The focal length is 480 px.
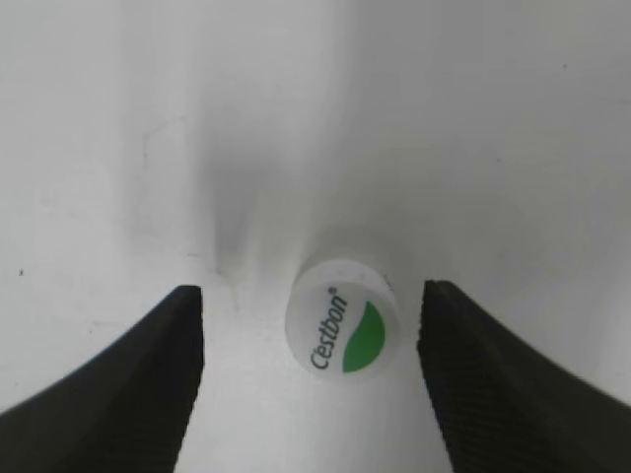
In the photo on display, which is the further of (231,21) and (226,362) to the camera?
(226,362)

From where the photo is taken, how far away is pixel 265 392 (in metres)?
0.143

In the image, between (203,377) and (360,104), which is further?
(203,377)

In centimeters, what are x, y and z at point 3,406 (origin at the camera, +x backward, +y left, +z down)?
(-15.6, 10.1, 6.1)

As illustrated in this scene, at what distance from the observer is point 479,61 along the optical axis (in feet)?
0.371

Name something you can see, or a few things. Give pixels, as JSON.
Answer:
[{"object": "cap", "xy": [344, 315]}]

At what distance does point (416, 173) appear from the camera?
0.122 m

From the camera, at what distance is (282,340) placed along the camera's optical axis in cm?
13.8

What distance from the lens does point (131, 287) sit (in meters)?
0.140

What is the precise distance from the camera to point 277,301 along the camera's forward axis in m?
0.135

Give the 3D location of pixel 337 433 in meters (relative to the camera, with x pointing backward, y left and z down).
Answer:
(-0.144, -0.006, 0.064)

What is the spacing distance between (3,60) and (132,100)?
0.115ft

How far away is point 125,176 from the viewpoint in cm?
13.2

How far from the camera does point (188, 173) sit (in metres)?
0.129

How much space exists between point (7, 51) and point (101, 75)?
0.025 m

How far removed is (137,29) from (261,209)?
0.177 ft
